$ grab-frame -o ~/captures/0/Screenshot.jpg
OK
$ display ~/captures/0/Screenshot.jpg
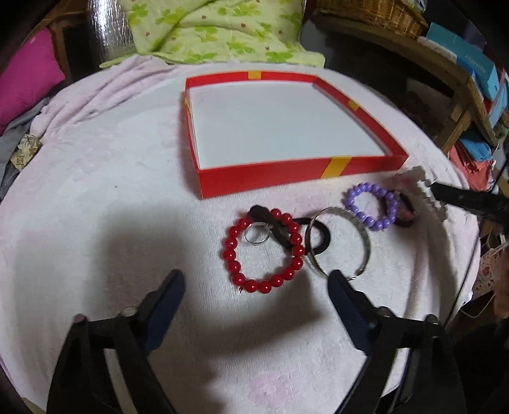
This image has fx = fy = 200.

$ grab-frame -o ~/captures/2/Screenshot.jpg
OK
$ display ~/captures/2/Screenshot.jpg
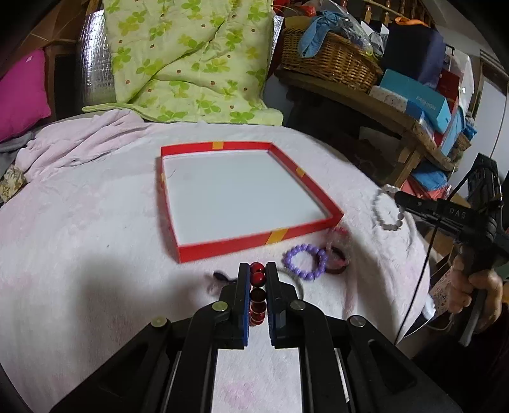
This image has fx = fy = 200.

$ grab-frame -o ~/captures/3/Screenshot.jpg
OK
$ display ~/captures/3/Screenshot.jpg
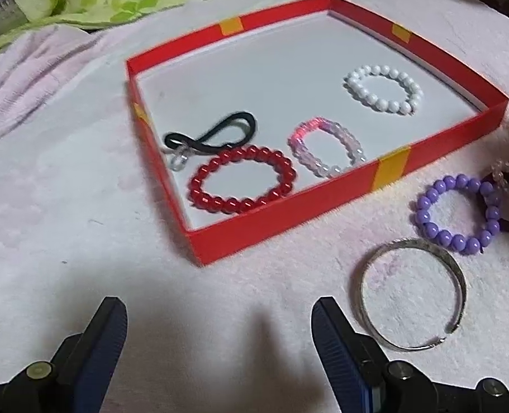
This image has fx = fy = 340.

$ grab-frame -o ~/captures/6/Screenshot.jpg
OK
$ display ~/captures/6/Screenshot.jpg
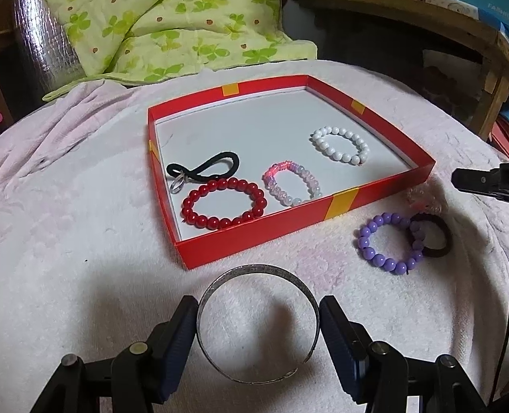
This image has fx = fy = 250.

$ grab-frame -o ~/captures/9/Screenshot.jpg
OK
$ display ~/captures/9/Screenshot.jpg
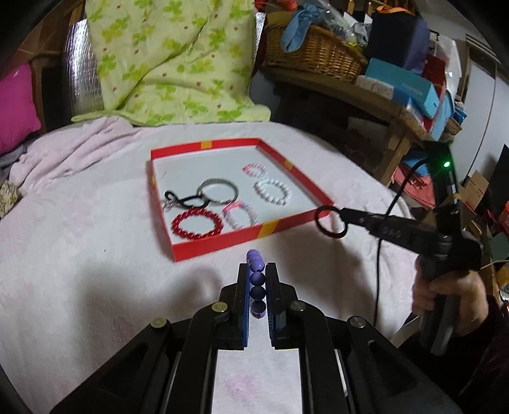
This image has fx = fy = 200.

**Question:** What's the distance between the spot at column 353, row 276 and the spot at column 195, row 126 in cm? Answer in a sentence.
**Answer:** They're about 60.6 cm apart.

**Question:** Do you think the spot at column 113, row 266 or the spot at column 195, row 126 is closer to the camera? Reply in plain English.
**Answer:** The spot at column 113, row 266, by the look of it.

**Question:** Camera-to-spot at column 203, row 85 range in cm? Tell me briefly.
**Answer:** Around 66.6 cm.

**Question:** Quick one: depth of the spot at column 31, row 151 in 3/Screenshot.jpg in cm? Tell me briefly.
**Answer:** 31.5 cm from the camera.

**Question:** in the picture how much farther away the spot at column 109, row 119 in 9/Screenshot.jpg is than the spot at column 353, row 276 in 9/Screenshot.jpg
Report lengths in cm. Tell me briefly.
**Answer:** Roughly 15.9 cm farther from the camera.

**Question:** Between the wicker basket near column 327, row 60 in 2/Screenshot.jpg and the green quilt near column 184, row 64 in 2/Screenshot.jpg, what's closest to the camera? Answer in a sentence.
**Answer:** Pretty sure it's the wicker basket.

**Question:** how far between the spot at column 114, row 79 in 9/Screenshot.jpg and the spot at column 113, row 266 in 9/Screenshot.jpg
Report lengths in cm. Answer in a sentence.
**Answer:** It comes to 82.2 cm.

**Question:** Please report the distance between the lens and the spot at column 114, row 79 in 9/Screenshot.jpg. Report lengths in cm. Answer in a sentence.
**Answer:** I'd say 49.6 cm.

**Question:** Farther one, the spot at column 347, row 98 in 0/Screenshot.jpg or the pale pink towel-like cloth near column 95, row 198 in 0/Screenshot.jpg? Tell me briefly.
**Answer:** Farther: the spot at column 347, row 98 in 0/Screenshot.jpg

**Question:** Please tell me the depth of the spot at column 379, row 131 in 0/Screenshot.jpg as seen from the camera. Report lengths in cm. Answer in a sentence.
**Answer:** That's 23.1 cm.

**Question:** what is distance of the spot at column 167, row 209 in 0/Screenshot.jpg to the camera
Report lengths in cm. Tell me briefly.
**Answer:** 15.8 cm, roughly.

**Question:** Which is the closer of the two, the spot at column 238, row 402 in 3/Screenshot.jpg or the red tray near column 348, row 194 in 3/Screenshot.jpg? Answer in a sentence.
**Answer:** The spot at column 238, row 402 in 3/Screenshot.jpg is closer.

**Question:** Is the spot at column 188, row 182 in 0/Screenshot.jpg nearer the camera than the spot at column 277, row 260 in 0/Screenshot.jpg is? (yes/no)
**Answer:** no

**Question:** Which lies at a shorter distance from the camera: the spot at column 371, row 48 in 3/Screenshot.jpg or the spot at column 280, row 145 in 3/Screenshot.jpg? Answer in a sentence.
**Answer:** That would be the spot at column 280, row 145 in 3/Screenshot.jpg.

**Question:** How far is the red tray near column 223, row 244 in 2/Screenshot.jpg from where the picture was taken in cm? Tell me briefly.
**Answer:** Depth: 21.9 cm.

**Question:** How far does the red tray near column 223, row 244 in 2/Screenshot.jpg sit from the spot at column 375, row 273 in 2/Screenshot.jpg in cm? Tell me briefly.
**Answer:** roughly 24.4 cm

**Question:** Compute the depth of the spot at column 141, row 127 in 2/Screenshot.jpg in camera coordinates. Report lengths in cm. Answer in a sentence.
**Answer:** I'd estimate 46.4 cm.

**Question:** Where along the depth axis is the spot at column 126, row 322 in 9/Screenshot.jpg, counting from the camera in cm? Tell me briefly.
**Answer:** 15.2 cm.

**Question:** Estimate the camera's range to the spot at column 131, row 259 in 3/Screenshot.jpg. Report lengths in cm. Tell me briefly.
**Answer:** Around 21.0 cm.

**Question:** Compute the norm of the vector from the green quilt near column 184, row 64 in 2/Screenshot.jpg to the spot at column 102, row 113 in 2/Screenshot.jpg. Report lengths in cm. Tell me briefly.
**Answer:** About 45.4 cm apart.

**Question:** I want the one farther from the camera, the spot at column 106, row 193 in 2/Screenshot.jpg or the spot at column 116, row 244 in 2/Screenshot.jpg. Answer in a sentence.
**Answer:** The spot at column 106, row 193 in 2/Screenshot.jpg is farther.

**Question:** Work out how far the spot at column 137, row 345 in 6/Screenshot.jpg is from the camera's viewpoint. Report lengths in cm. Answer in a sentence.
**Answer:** That's 7.2 cm.

